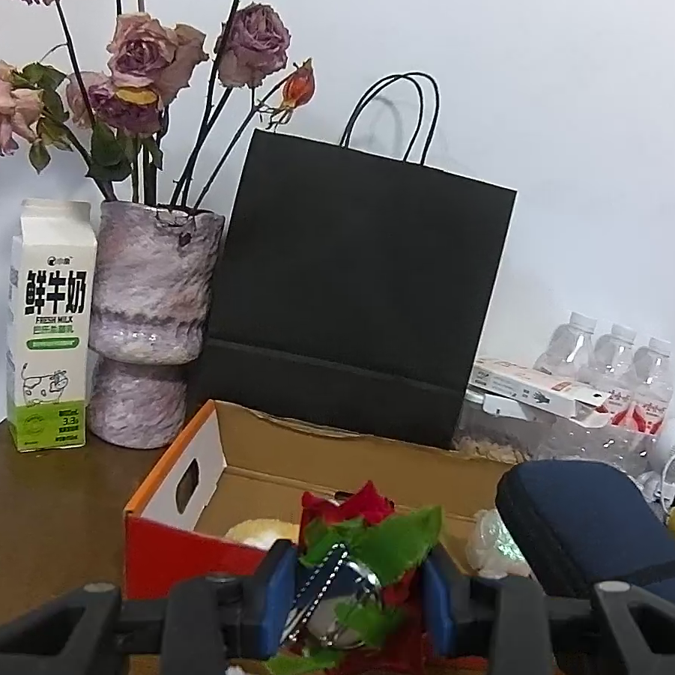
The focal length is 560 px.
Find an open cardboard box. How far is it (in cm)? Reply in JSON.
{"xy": [182, 492], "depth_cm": 39.8}
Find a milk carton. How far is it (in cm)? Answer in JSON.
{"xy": [51, 335], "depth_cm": 44.5}
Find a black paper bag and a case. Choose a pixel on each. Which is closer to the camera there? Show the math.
Black paper bag: pixel (354, 305), depth ~ 50.7 cm
Case: pixel (594, 522), depth ~ 18.2 cm
Comparison: 18.2 < 50.7
Answer: case
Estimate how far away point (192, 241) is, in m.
0.477
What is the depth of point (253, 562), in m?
0.304
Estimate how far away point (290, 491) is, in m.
0.526
